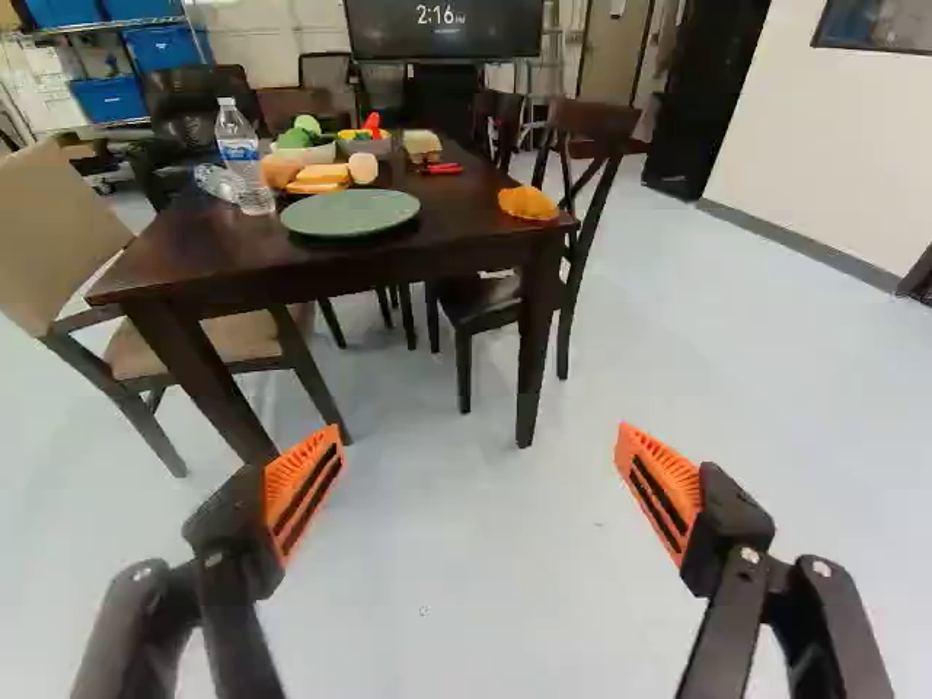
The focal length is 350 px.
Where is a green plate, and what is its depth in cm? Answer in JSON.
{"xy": [351, 211], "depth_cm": 68.0}
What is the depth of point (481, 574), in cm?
82.3
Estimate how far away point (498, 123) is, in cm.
116.0
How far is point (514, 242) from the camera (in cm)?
62.6
